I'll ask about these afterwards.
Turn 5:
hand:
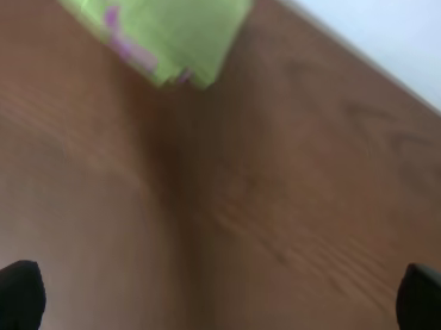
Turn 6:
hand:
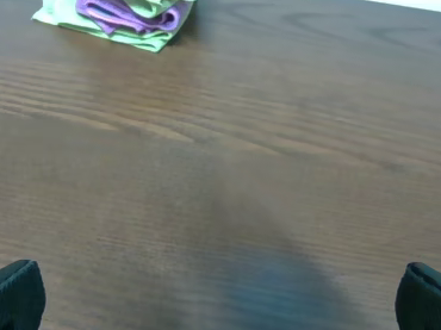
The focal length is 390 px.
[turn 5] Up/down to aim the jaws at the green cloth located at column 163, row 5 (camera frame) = up
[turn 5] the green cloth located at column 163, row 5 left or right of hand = left
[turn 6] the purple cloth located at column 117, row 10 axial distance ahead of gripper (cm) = 33.5
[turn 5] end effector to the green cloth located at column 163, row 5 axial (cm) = 35.6
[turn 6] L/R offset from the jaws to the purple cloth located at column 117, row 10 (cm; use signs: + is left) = 9.9
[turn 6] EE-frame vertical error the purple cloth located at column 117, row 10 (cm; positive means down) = -2.3
